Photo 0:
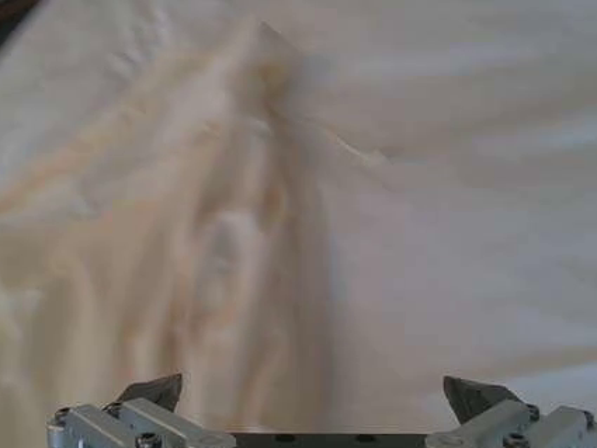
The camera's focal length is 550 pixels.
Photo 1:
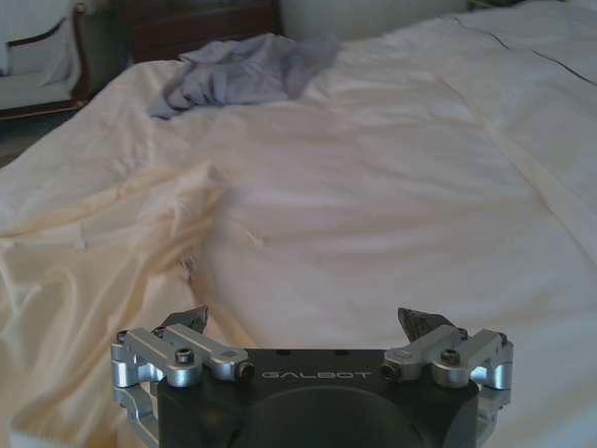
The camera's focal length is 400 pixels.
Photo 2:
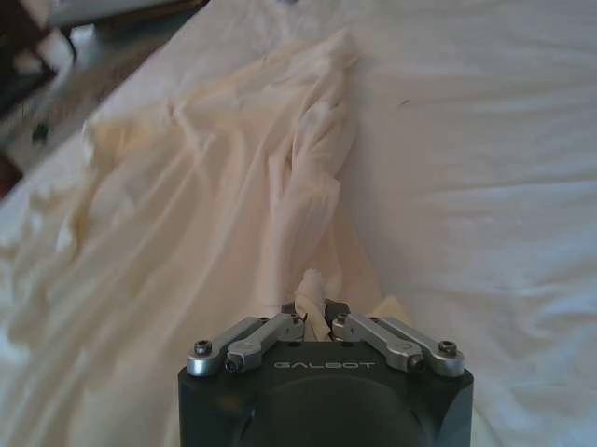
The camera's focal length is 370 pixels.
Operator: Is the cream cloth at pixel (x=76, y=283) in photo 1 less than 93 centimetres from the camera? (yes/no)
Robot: Yes.
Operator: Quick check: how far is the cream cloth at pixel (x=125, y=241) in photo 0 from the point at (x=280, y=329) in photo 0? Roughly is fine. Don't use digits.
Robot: Twenty centimetres.
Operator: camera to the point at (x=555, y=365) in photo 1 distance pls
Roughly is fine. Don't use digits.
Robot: Thirty-four centimetres.
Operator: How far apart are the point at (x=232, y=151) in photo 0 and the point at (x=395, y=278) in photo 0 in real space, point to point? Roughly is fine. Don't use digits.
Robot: Eighteen centimetres.
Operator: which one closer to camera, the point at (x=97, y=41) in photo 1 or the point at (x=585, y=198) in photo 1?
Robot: The point at (x=585, y=198) in photo 1.
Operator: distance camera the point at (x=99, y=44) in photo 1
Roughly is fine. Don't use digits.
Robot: Two hundred eighty-two centimetres.
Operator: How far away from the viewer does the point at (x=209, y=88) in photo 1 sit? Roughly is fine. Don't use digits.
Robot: One hundred four centimetres.
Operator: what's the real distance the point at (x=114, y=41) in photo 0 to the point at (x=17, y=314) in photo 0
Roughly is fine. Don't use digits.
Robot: Forty-seven centimetres.
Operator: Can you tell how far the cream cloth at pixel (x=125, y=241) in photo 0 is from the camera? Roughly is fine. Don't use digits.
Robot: Forty-six centimetres.
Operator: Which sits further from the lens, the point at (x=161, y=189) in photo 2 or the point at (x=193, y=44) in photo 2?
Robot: The point at (x=193, y=44) in photo 2.
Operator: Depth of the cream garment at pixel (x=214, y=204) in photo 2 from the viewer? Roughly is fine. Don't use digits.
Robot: Fifty centimetres.
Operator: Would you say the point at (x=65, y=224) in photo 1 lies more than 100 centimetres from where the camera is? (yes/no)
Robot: No.
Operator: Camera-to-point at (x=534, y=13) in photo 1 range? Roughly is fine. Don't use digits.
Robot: One hundred fifteen centimetres.
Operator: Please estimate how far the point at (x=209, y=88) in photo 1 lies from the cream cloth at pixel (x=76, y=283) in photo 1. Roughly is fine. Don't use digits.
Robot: Sixty-nine centimetres.
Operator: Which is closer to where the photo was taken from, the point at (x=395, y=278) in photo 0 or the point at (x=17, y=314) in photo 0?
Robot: The point at (x=395, y=278) in photo 0.
